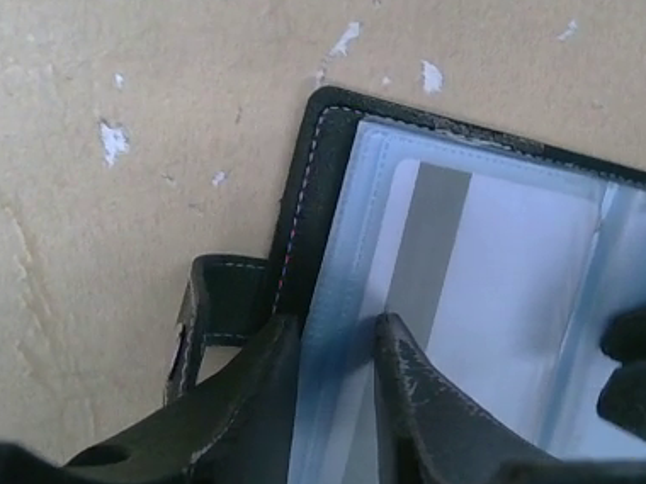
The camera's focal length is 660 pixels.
Can you tell if the card @ 441,247 is more than 30 centimeters away from the camera? Reply YES or NO.
=> NO.
Out of point 585,483 and point 201,84, which one is the farther away?
=> My answer is point 201,84.
What is the distance between the camera and point 476,53, in centimeters?
=> It's about 15 centimeters away.
Compute the depth of point 385,223 in camera coordinates. In centimeters, please.
=> 15 centimeters from the camera.
Measure point 385,223 to point 201,84, straight line. In centimeters, please.
=> Straight line: 5 centimeters.
Checking: how far is point 118,72 from my camera right now, in centimeters?
=> Its depth is about 14 centimeters.
Distance between point 97,292 and the card @ 441,247 please
In centimeters, please.
=> ~8 centimeters
